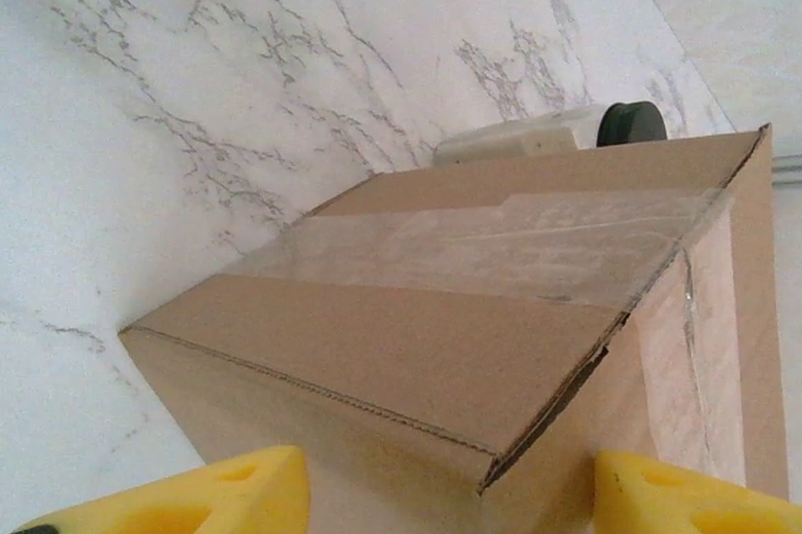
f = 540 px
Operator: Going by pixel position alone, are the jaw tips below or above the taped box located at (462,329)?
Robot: below
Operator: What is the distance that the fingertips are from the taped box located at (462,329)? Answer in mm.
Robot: 28
